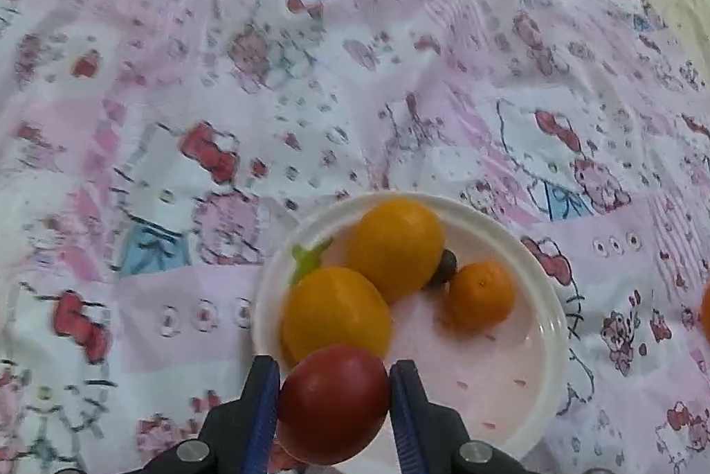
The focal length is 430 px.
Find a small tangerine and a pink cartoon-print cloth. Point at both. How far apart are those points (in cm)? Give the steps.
Small tangerine: at (480, 296), depth ≈ 25.4 cm
Pink cartoon-print cloth: at (192, 131), depth ≈ 30.6 cm
Offset across the image ≈ 23.5 cm
Depth offset = 30.6 - 25.4 = 5.2 cm
Distance = √(offset across the image² + depth offset²) = √(23.5² + 5.2²) = 24.1 cm
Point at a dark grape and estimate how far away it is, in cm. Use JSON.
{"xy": [444, 266], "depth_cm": 27.5}
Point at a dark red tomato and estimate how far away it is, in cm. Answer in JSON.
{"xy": [333, 402], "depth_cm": 11.2}
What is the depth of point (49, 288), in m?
0.219
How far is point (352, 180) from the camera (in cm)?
29.8
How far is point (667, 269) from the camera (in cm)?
30.2
